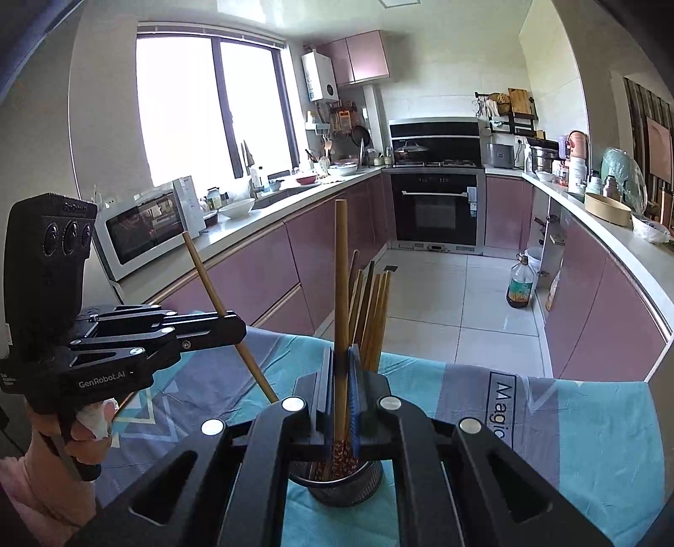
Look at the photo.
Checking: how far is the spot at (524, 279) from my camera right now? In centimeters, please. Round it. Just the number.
131
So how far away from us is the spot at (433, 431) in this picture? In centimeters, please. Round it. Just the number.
6
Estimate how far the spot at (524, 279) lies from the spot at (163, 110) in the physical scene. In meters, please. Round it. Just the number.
2.40
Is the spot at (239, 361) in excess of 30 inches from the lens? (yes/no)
No
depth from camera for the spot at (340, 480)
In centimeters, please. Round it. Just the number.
14
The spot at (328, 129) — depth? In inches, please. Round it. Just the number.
84
